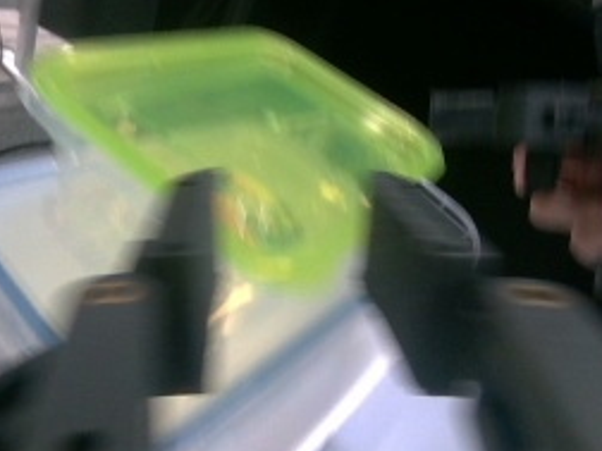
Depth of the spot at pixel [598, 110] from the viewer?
23.8 cm
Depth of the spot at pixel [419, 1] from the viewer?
109.1 cm
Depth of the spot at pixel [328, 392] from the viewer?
27.3 cm
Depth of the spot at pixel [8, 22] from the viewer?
228.6 cm
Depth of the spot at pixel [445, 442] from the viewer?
56.6 cm
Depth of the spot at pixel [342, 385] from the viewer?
28.2 cm
